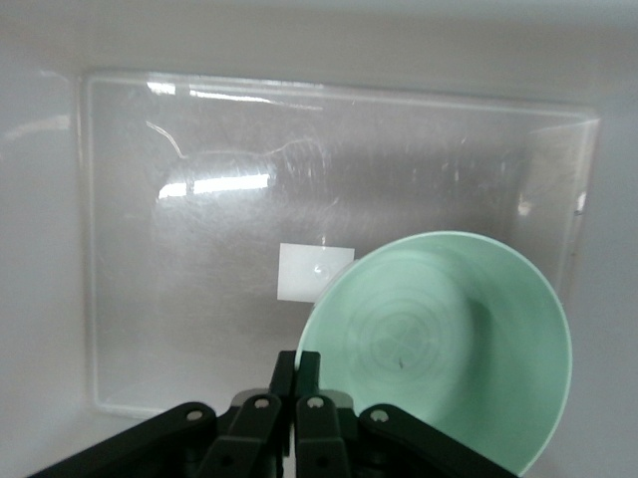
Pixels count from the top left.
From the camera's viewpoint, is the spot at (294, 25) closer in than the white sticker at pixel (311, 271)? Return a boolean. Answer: true
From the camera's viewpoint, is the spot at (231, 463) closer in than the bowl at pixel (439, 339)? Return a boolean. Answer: true
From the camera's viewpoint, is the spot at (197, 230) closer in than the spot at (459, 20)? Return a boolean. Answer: false
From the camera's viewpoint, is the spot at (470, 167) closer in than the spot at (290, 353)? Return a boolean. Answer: false
